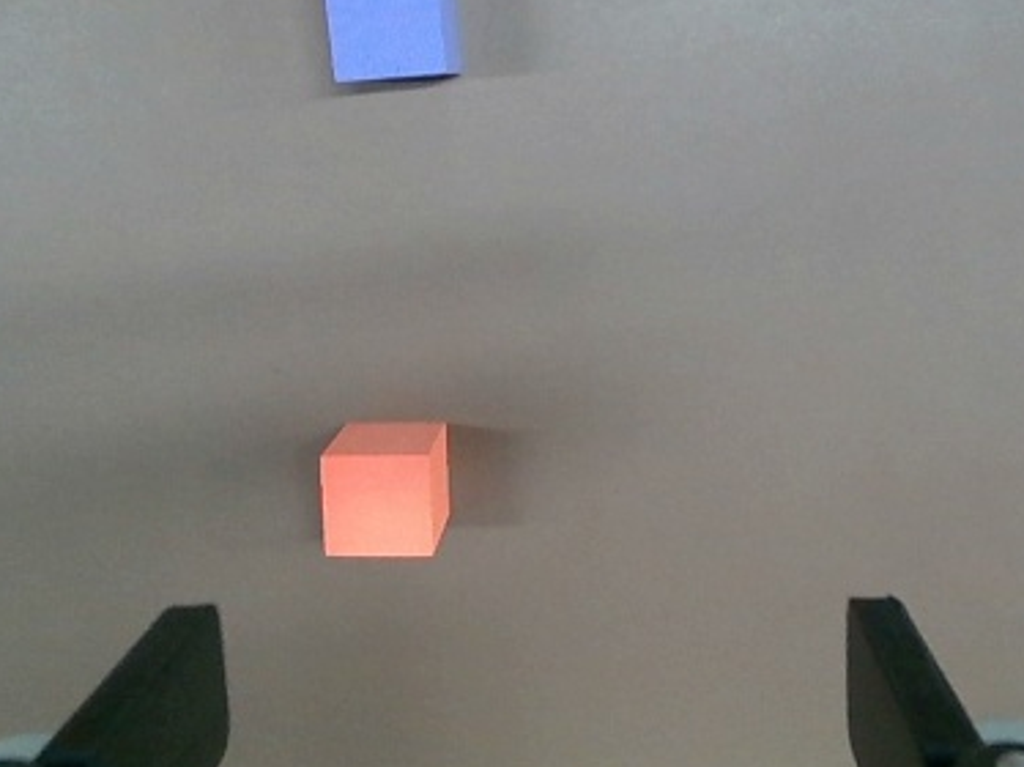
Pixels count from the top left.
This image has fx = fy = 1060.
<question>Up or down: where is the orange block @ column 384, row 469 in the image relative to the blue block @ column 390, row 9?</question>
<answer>down</answer>
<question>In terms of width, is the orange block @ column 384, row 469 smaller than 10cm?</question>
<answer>yes</answer>
